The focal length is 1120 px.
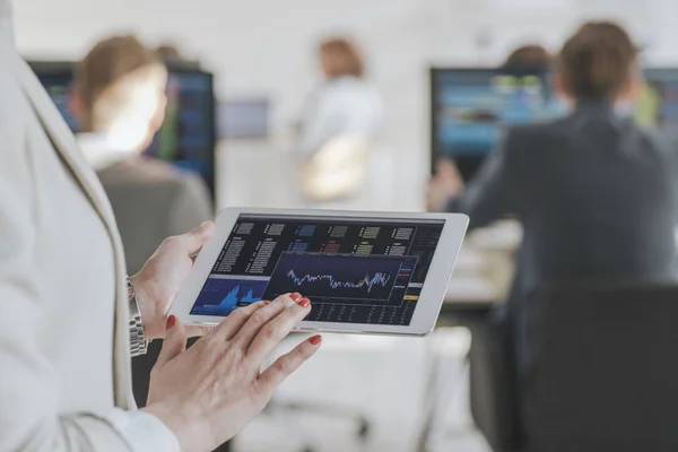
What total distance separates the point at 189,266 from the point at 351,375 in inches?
121

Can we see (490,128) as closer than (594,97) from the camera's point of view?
No

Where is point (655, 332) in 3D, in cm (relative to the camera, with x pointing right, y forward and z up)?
(55, 194, -18)

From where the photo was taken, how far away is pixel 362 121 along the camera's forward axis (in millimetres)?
6508

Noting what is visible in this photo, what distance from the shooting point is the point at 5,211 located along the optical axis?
0.69 m

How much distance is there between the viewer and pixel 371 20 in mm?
7793

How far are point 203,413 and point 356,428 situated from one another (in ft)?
8.66

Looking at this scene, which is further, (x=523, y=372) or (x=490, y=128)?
(x=490, y=128)

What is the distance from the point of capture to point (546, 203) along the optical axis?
7.47 feet

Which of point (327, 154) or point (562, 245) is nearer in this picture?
point (562, 245)

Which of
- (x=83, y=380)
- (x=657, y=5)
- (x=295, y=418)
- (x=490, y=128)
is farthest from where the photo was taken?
(x=657, y=5)

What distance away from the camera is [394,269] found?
913 mm

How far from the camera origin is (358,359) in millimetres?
4254

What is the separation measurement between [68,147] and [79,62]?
5.69ft

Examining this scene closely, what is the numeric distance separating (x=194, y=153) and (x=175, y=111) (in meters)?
0.11

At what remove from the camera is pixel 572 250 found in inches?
89.5

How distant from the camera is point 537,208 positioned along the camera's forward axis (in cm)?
229

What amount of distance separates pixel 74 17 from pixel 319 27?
1703 mm

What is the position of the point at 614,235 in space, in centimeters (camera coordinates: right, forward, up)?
(55, 226, -2)

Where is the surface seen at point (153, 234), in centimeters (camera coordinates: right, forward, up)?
(-31, 190, -1)

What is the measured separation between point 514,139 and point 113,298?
1.61 m

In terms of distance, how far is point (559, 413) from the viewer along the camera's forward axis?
80.6 inches

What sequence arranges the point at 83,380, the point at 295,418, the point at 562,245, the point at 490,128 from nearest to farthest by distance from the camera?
1. the point at 83,380
2. the point at 562,245
3. the point at 490,128
4. the point at 295,418
